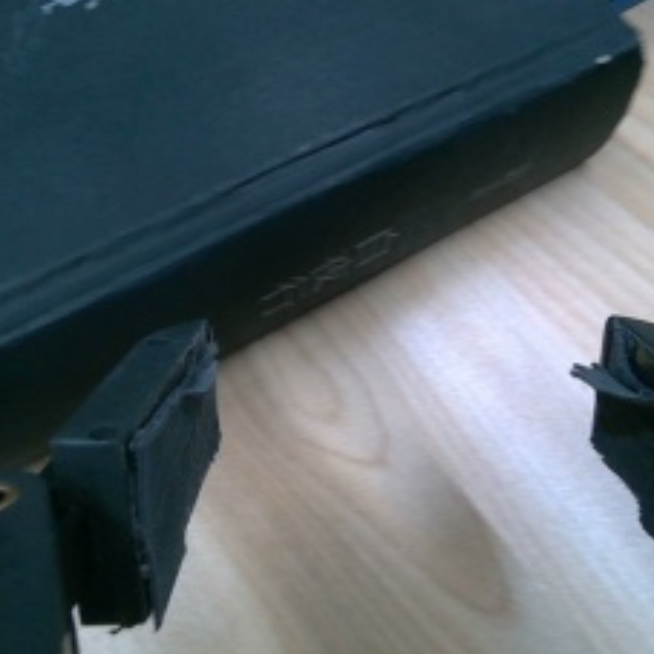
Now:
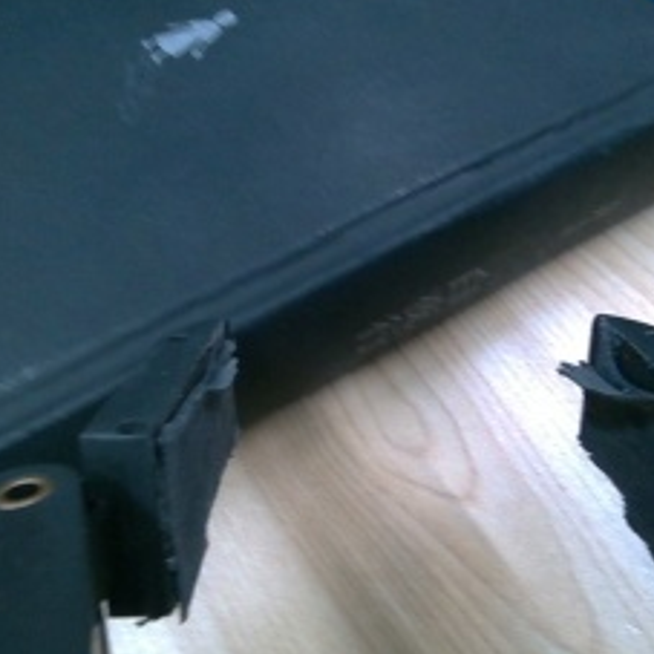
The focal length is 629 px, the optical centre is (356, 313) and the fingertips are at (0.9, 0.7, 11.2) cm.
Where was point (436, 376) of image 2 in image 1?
[349, 342]
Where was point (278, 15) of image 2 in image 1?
out of view
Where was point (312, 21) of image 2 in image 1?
out of view
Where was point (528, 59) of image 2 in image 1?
[437, 19]
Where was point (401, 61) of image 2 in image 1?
[308, 18]
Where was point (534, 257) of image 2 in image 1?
[446, 221]
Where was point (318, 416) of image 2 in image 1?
[226, 384]
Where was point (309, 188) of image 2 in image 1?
[208, 143]
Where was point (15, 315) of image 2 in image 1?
out of view
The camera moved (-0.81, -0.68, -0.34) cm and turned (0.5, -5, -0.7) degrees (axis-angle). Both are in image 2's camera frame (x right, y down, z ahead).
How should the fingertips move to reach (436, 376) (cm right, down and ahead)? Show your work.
Same point in image 1: (349, 342)
Lens distortion: small
With the camera's turn undone = (349, 342) rotated by (-0.5, 5, 0.7) degrees = (404, 348)
Disparity in x = 404 − 436 = -32 px
Pixels from centre = 404 − 356 = 48 px
Depth = (focal length × move right − pixels from centre × move ahead) / disparity = (629 × (-0.81) − 48 × (-0.34)) / (-32) = (-509.49 − (-16.32)) / (-32) = -493.17 / (-32) = 15.4 cm
Right of the camera = (x − centre x) × depth / focal length = (436 − 356) × 15.4 / 629 = 2.0 cm
Down from the camera = (y − centre y) × depth / focal length = (376 − 313) × 15.4 / 629 = 1.5 cm
From the fingertips = (right, down, depth) − fingertips = (2.0, 1.5, 15.4) − (0.9, 0.7, 11.2) = (1.1, 0.8, 4.2) cm
Between the fingers? no
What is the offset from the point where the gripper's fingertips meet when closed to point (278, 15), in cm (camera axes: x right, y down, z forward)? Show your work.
Same point in image 1: out of view, so can't triangulate
Depth ≈ 15.5 cm
Right of the camera = (x − centre x) × depth / focal length = (278 − 356) × 15.5 / 629 = -1.9 cm
Down from the camera = (y − centre y) × depth / focal length = (15 − 313) × 15.5 / 629 = -7.3 cm
From the fingertips = (right, down, depth) − fingertips = (-1.9, -7.3, 15.5) − (0.9, 0.7, 11.2) = (-2.8, -8.0, 4.3) cm
Between the fingers? no
